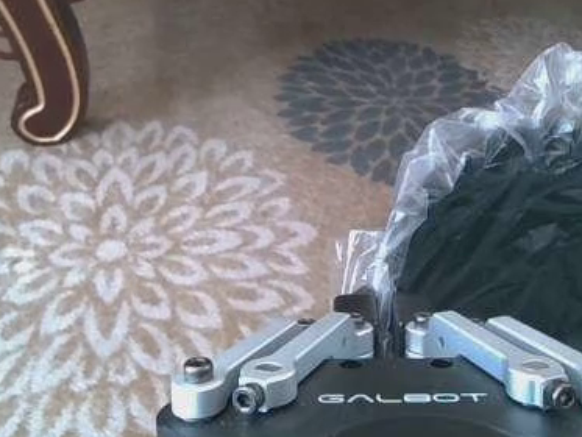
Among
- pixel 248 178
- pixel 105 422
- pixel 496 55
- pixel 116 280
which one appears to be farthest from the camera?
pixel 496 55

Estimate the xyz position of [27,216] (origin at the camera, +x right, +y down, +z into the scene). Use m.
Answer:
(-0.297, -0.004, 0.730)

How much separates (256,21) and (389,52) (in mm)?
239

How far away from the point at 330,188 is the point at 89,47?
17.96 inches

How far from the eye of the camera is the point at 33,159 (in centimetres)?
79.1

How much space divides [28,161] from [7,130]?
0.070 metres

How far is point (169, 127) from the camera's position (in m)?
0.852

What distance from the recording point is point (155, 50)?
3.192ft

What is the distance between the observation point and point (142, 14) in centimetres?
104.2

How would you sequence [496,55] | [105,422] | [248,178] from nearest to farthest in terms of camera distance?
[105,422] < [248,178] < [496,55]

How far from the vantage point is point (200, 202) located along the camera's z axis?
2.506 ft

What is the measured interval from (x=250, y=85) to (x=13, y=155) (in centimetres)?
33.8

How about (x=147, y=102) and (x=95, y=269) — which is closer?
(x=95, y=269)

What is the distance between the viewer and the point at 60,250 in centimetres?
70.1

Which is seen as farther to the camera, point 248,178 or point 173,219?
point 248,178

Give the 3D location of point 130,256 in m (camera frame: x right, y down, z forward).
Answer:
(-0.174, 0.040, 0.700)

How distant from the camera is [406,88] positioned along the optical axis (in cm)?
96.0

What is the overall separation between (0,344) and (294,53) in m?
0.610

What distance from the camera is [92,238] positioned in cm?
71.5

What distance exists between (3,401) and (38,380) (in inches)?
1.22

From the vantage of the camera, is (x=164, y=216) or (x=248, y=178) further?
(x=248, y=178)

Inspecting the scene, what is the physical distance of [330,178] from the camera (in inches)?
31.84

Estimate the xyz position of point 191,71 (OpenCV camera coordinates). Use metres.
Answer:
(-0.151, -0.227, 0.945)
